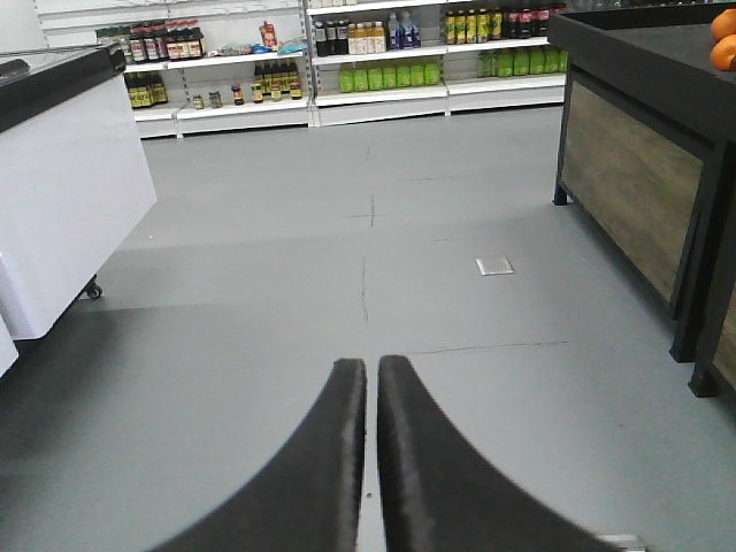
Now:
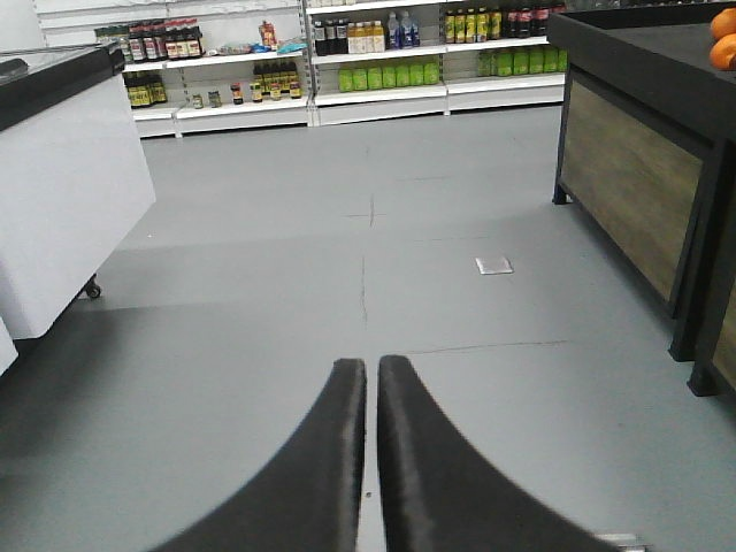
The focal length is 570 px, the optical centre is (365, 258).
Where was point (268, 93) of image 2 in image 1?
[269, 94]
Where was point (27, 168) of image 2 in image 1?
[28, 169]
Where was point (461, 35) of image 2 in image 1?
[462, 35]
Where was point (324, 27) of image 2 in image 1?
[325, 27]
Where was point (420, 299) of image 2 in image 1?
[421, 300]
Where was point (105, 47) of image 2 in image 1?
[106, 48]
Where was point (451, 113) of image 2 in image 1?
[452, 113]
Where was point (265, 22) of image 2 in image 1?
[265, 23]
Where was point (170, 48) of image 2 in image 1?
[171, 49]
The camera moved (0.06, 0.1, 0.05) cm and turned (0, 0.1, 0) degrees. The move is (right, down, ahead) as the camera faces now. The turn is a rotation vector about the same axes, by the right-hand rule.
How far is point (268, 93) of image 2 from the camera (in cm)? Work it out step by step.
Same point in image 1: (269, 94)
Lens distortion: small
With the camera's turn undone = (269, 94) rotated by (0, -0.1, 0) degrees = (268, 94)
Parallax in y = 94 - 93 = 1 px, too small to triangulate
Estimated depth ≈ 402.1 cm
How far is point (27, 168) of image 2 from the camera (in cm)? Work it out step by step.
Same point in image 1: (28, 169)
Lens distortion: small
With the camera's turn undone = (28, 169) rotated by (0, -0.1, 0) degrees = (27, 169)
Parallax in y = 169 - 168 = 1 px, too small to triangulate
Estimated depth ≈ 126.8 cm
